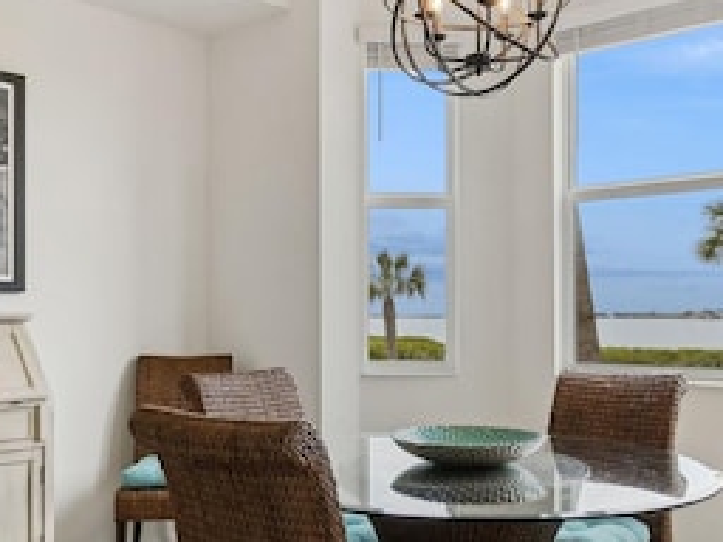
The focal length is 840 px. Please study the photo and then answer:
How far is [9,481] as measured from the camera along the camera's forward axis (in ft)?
9.55

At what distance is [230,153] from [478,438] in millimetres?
2296

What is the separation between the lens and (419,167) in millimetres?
3999

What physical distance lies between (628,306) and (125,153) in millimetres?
2339

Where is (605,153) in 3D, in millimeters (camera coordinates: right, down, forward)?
(1061, -502, 3688)

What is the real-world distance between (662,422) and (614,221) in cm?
127

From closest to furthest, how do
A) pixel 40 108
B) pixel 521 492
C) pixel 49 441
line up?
pixel 521 492 → pixel 49 441 → pixel 40 108

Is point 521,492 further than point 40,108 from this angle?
No

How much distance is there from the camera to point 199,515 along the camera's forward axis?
5.15 feet

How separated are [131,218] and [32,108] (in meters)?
0.63

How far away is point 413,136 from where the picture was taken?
402cm

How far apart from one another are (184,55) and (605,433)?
2690 millimetres

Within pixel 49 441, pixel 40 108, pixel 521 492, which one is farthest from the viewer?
pixel 40 108

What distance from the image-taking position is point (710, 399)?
322cm

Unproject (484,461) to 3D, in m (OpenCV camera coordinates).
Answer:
(0.30, 0.47, 2.03)

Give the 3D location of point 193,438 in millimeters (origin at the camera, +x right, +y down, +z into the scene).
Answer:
(-294, 296, 1458)

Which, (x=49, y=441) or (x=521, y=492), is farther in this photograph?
(x=49, y=441)

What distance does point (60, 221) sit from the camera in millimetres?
3642

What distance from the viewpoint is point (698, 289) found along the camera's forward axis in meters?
3.41

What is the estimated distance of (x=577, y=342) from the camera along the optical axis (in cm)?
370

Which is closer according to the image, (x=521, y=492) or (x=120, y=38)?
(x=521, y=492)

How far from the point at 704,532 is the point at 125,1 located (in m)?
3.28

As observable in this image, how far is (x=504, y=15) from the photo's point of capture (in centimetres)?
207
